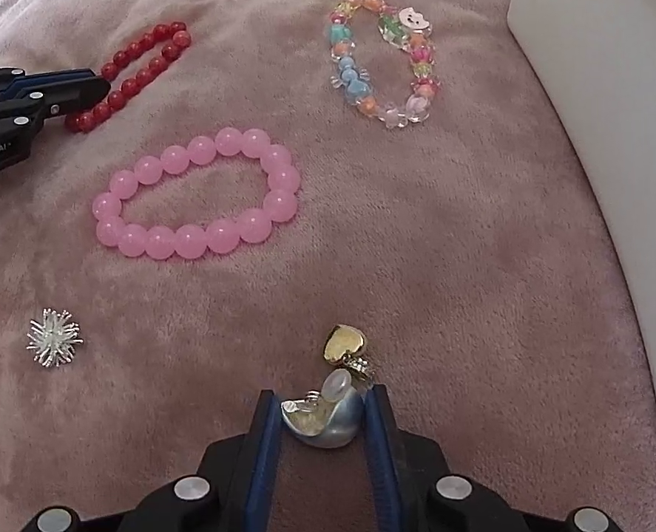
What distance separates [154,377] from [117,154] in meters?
0.10

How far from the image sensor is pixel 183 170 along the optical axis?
0.532ft

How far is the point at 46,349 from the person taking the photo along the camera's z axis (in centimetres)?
12.7

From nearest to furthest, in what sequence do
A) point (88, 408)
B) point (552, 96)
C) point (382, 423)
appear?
point (382, 423)
point (88, 408)
point (552, 96)

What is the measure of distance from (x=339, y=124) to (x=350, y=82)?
0.02 m

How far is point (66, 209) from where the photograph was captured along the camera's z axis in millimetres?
158

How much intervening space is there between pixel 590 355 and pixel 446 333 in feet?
0.15

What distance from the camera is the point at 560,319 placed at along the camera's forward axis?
123mm

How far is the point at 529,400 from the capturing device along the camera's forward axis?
11.3 cm

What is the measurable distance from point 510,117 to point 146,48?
0.18 m

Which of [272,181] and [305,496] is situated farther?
[272,181]

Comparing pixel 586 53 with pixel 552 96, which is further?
pixel 552 96

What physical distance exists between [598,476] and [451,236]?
86 mm

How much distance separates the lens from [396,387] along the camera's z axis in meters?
0.12

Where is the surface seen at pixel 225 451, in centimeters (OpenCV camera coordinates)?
(-2.2, 4.0, 9.1)

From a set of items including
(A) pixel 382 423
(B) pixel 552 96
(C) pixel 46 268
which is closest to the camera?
(A) pixel 382 423

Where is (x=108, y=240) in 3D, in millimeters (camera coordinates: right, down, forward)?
(-77, -10, 147)

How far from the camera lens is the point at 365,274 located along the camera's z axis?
136 millimetres

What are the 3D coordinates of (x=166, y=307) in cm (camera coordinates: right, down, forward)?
(-5.0, 1.3, 13.5)

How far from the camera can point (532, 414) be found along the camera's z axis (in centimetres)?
11.1

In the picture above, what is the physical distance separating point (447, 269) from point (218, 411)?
79 millimetres

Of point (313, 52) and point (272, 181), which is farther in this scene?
point (313, 52)

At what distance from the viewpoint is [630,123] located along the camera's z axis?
113 mm
